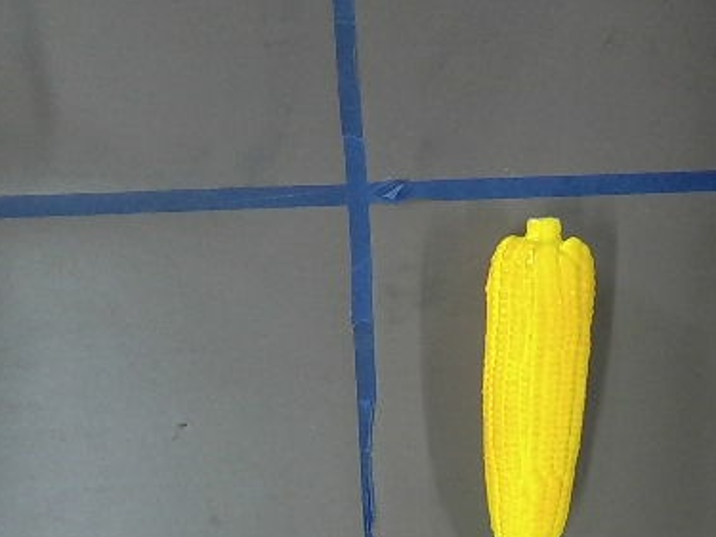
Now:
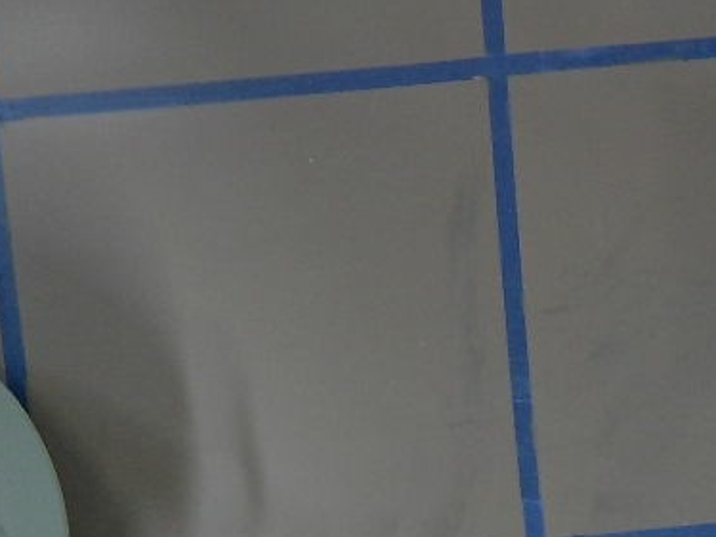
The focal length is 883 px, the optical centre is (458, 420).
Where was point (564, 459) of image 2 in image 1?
[389, 93]
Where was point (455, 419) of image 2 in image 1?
[273, 38]
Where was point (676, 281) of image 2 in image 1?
out of view
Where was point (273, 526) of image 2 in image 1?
[75, 146]
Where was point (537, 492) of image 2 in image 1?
[360, 128]
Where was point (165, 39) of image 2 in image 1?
out of view
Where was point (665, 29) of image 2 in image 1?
out of view
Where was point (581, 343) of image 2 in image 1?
out of view
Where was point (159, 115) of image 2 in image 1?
out of view
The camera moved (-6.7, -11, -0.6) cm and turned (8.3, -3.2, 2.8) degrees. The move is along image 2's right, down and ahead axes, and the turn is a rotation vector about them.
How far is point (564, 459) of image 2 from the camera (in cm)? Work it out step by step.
Same point in image 1: (389, 93)
Lens distortion: small
Corrected for the turn = (389, 93) rotated by (-8.3, 3.2, -2.8) degrees = (428, 235)
Disparity in y = 235 - 459 = -224 px
Pixels from centre = 235 - 420 = -185 px
Depth = (focal length * move down - pixels from centre * move ahead) / disparity = (883 * (-11) - (-185) * (-0.6)) / (-224) = (-9713 - 111) / (-224) = -9824 / (-224) = 43.9 cm
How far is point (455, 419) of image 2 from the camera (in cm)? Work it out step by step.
Same point in image 1: (273, 38)
Lens distortion: small
Corrected for the turn = (273, 38) rotated by (-8.3, 3.2, -2.8) degrees = (317, 192)
Disparity in y = 192 - 419 = -227 px
Pixels from centre = 192 - 420 = -228 px
Depth = (focal length * move down - pixels from centre * move ahead) / disparity = (883 * (-11) - (-228) * (-0.6)) / (-227) = (-9713 - 136.8) / (-227) = -9849.8 / (-227) = 43.4 cm
